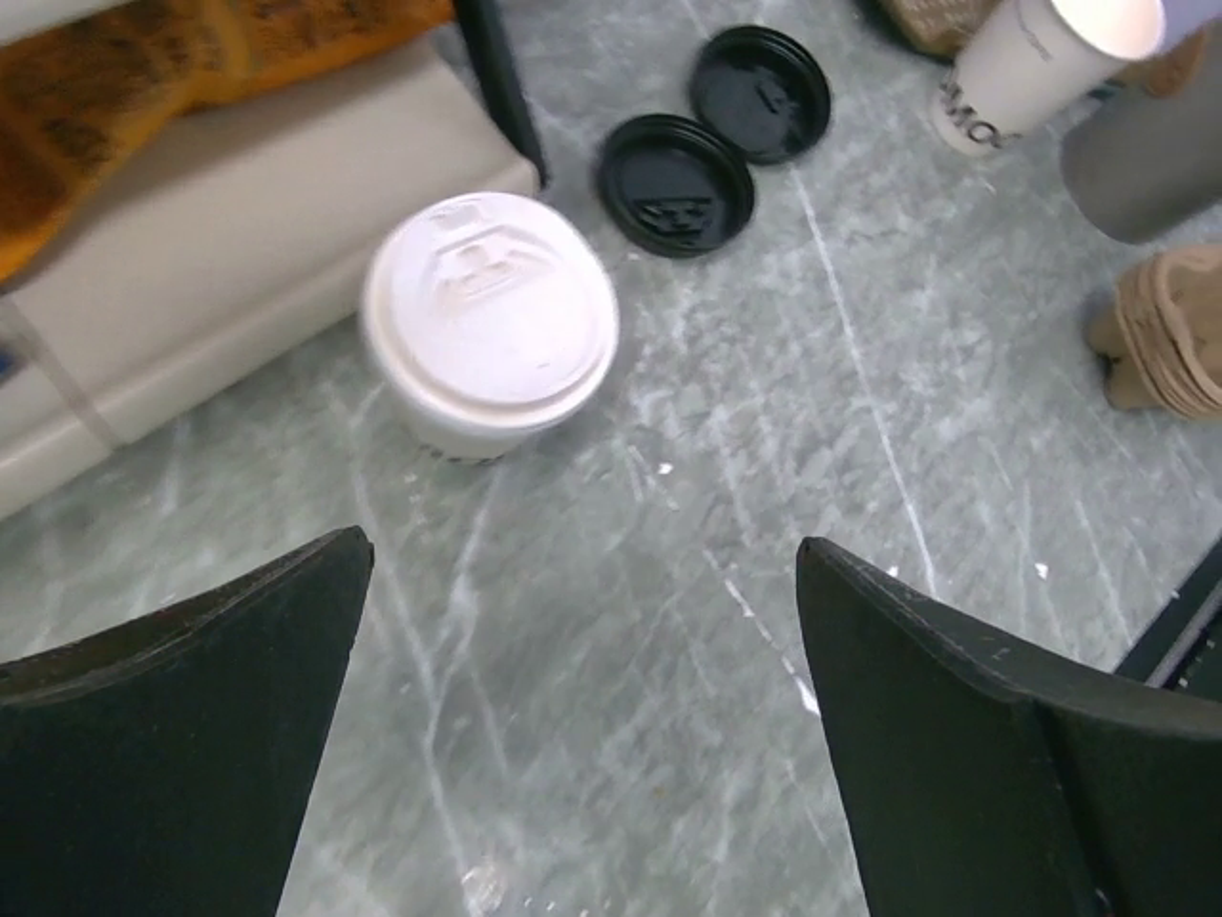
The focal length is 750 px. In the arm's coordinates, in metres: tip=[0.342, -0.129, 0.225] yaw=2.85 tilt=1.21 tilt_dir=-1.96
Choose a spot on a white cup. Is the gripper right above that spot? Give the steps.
White cup: at (489, 314)
Spot straight below the gripper: (475, 636)
Gap right in the picture ≈ -0.014 m
Gap up in the picture ≈ 0.098 m
Picture right, in the arm's axes = (cos(yaw), sin(yaw)) = (cos(2.85), sin(2.85)) = (-0.958, 0.287)
Picture up, in the arm's axes = (-sin(yaw), cos(yaw)) = (-0.287, -0.958)
Move = gap right * picture right + gap up * picture up = -0.014 * (-0.958, 0.287) + 0.098 * (-0.287, -0.958) = (-0.015, -0.098) m
Goal = tip + move = (0.342, -0.129) + (-0.015, -0.098) = (0.327, -0.227) m
Length of the move = sqrt((-0.015)^2 + (-0.098)^2) = 0.099 m
Lined up (within 0.02 m)? 0.099 >= 0.02, so no
